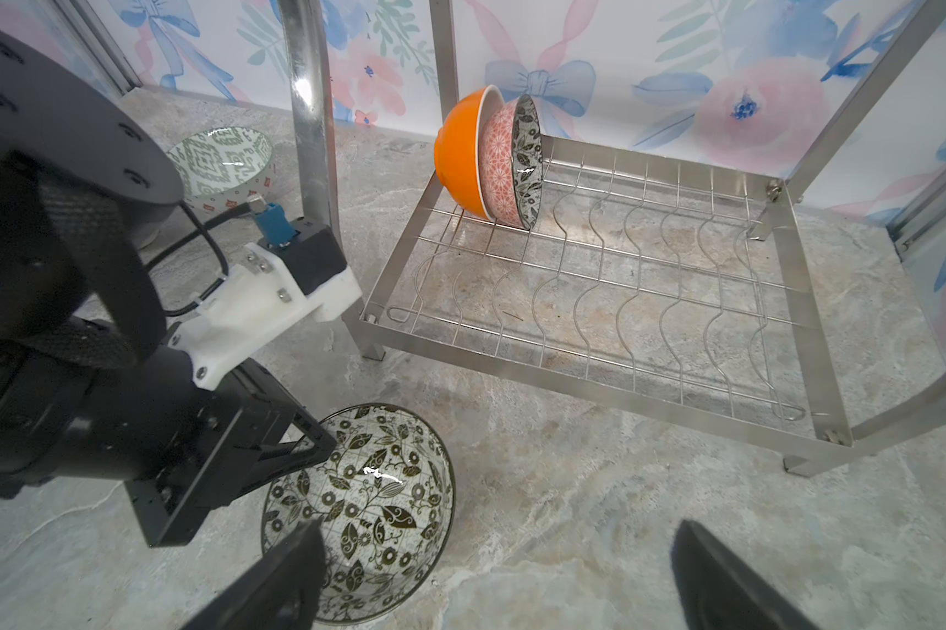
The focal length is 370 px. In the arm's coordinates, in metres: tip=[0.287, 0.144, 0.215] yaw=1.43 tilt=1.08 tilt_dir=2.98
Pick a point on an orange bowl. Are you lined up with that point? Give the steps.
Orange bowl: at (460, 133)
Going straight down, the gripper lands at: (489, 581)
Gap right in the image ≈ -0.028 m
Gap up in the image ≈ 0.314 m
Image right, in the arm's axes = (cos(yaw), sin(yaw)) = (cos(1.43), sin(1.43)) = (0.140, 0.990)
Image up, in the arm's axes = (-sin(yaw), cos(yaw)) = (-0.990, 0.140)
Move = gap right × image right + gap up × image up = -0.028 × (0.140, 0.990) + 0.314 × (-0.990, 0.140) = (-0.315, 0.016) m
Target = tip + move = (0.287, 0.144) + (-0.315, 0.016) = (-0.028, 0.160) m
Distance to move = √((-0.315)² + 0.016²) = 0.315 m
Lined up (within 0.02 m)? 0.315 ≥ 0.02, so no
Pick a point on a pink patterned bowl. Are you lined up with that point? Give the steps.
Pink patterned bowl: at (512, 147)
Going straight down, the gripper lands at: (489, 581)
Gap right in the image ≈ 0.017 m
Gap up in the image ≈ 0.290 m
Image right, in the arm's axes = (cos(yaw), sin(yaw)) = (cos(1.43), sin(1.43)) = (0.140, 0.990)
Image up, in the arm's axes = (-sin(yaw), cos(yaw)) = (-0.990, 0.140)
Move = gap right × image right + gap up × image up = 0.017 × (0.140, 0.990) + 0.290 × (-0.990, 0.140) = (-0.285, 0.057) m
Target = tip + move = (0.287, 0.144) + (-0.285, 0.057) = (0.002, 0.201) m
Distance to move = √((-0.285)² + 0.057²) = 0.291 m
Lined up (within 0.02 m)? 0.291 ≥ 0.02, so no
